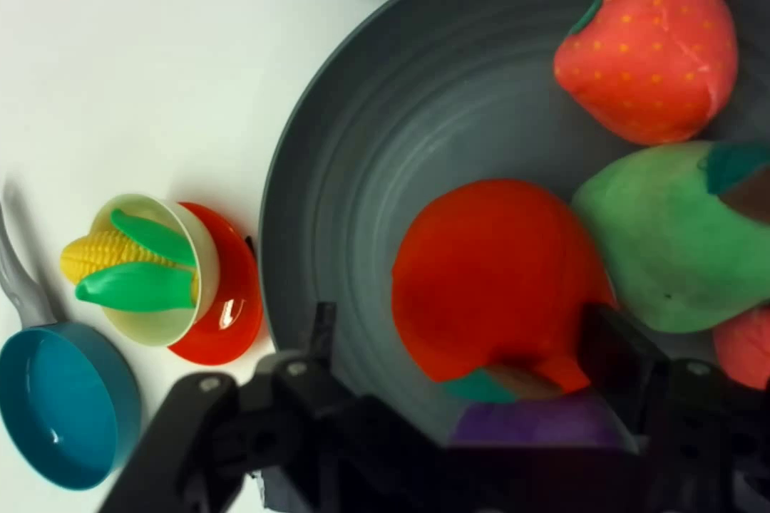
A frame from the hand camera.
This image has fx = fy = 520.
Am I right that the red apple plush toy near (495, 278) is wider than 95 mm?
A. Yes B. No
B
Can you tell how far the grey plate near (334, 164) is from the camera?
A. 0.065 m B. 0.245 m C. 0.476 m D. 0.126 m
B
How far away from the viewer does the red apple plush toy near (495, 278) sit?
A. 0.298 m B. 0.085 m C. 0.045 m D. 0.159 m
D
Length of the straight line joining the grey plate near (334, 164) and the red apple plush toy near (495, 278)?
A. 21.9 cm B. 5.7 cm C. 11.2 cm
C
